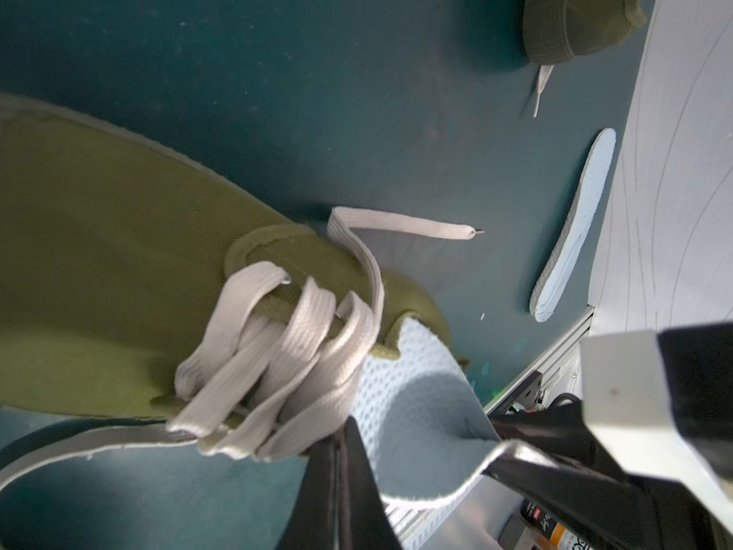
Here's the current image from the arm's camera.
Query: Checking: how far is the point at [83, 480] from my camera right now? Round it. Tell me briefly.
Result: Estimated at 14 cm.
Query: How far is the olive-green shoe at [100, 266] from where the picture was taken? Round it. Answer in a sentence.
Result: It's roughly 9 cm from the lens.
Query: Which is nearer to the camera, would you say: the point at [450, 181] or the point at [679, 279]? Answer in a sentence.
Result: The point at [450, 181] is the nearer one.
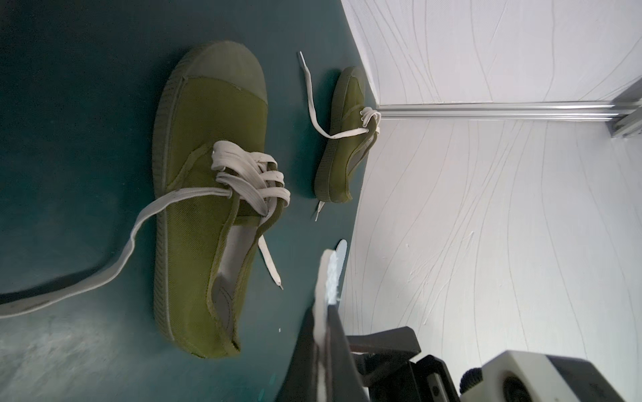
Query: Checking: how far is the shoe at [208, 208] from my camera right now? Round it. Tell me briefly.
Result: Estimated at 17 cm.
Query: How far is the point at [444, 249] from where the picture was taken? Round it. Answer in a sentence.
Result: It's roughly 61 cm from the lens.
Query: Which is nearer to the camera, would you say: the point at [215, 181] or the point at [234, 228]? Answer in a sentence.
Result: The point at [215, 181] is the nearer one.
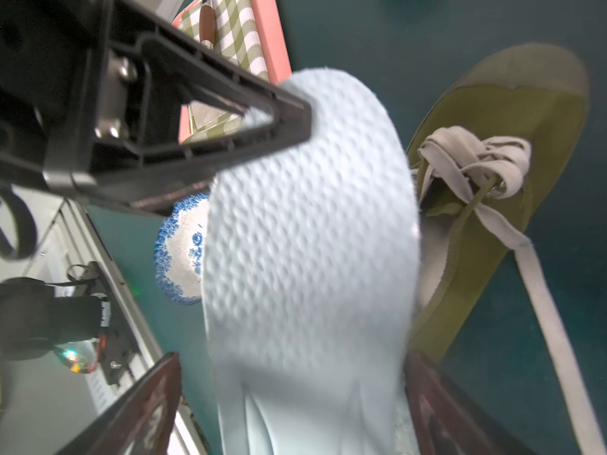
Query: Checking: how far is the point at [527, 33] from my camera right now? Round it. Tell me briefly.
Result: Estimated at 25 cm.
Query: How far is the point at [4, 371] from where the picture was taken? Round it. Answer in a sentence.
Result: It's roughly 49 cm from the lens.
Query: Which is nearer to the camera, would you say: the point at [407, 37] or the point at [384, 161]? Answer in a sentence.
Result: The point at [384, 161] is the nearer one.
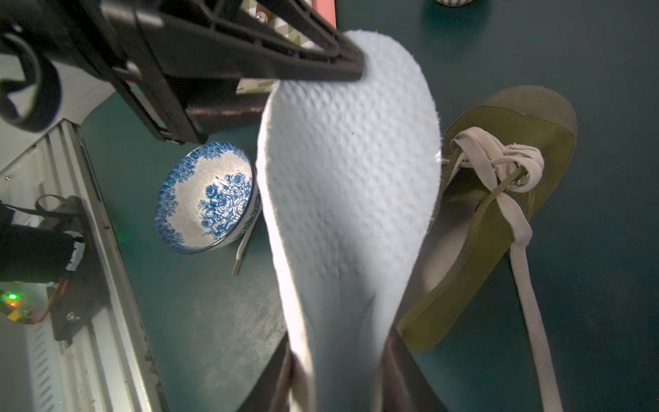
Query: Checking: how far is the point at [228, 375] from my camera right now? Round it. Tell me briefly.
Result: Estimated at 23 cm.
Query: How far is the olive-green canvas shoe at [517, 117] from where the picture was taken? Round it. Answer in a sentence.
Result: It's roughly 20 cm from the lens.
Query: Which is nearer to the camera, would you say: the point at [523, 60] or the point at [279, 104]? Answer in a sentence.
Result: The point at [279, 104] is the nearer one.
